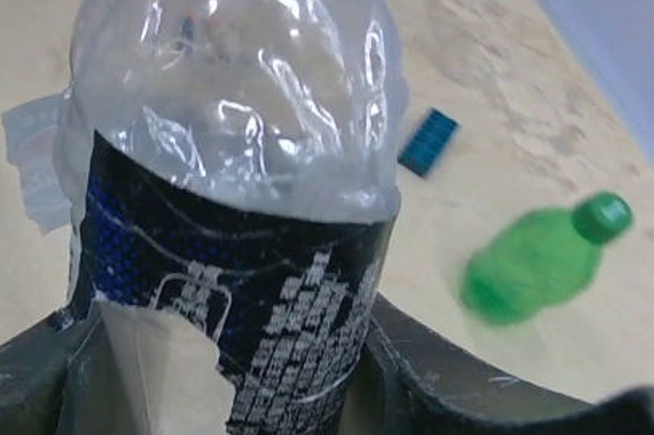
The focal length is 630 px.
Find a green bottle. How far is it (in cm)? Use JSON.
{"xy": [540, 262], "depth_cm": 43.1}
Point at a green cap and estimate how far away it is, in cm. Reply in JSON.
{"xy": [601, 219], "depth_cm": 38.7}
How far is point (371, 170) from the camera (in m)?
0.08
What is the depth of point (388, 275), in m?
0.52
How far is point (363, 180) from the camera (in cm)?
8.0
